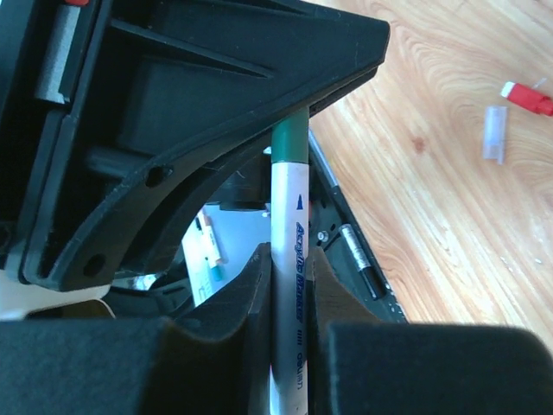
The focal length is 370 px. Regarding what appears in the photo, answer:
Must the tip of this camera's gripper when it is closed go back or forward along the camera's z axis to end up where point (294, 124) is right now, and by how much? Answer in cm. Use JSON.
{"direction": "back", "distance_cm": 2.9}

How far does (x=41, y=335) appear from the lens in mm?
35

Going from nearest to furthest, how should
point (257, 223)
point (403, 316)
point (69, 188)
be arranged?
point (69, 188), point (403, 316), point (257, 223)

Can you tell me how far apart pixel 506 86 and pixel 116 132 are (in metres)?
0.268

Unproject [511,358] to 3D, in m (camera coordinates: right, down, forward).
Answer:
(0.020, 0.013, 0.030)

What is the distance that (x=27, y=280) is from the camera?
4.19 inches

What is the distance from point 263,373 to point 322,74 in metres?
0.085

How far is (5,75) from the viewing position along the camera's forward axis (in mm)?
101

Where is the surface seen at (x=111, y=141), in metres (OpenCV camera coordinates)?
(-0.048, -0.019, 0.113)

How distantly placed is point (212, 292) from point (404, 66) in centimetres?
61.6

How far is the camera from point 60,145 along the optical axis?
0.104m

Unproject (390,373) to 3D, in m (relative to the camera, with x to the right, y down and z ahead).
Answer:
(0.010, 0.014, 0.030)

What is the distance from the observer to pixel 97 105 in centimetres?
10.7

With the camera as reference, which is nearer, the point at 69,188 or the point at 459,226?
the point at 69,188

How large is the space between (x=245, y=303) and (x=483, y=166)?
0.877 ft

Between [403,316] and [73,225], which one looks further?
[403,316]

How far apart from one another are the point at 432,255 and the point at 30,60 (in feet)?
1.035

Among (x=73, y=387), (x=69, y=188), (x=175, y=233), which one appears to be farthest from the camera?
(x=175, y=233)

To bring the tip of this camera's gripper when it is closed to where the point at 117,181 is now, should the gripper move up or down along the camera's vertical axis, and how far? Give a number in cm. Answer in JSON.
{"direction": "up", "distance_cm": 2.6}

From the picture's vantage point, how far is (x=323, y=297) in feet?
0.294

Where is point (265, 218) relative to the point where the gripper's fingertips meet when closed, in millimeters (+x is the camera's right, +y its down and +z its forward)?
(-23, -1, 454)

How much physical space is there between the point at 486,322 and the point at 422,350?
0.306 metres

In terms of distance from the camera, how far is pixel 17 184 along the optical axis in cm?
10.7

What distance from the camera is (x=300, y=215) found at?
12.0 cm

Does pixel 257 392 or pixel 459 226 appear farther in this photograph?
pixel 459 226

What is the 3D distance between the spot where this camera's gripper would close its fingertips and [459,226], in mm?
214

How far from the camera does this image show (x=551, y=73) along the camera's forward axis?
24.0 centimetres
